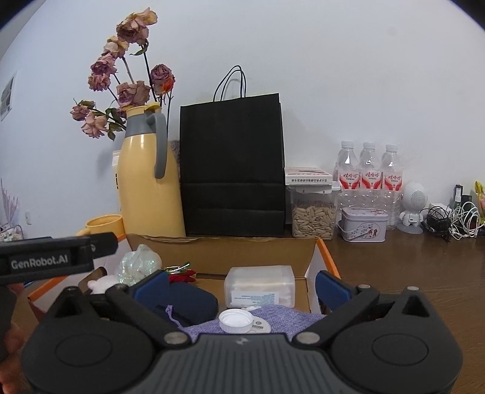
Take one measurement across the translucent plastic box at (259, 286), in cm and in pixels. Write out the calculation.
Actual size ≈ 8.5 cm
Endpoints: (224, 286), (295, 286)
Size in the image = 295 − 224 = 71 px
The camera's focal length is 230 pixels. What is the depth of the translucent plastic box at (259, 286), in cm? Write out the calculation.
Distance from the camera = focal length × actual size / size in the image = 230 × 8.5 / 71 = 27.5 cm
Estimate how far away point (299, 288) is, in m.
0.314
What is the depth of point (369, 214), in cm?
45.3
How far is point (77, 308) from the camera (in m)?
0.064
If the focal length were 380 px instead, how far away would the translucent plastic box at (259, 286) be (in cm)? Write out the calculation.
Distance from the camera = focal length × actual size / size in the image = 380 × 8.5 / 71 = 45.5 cm
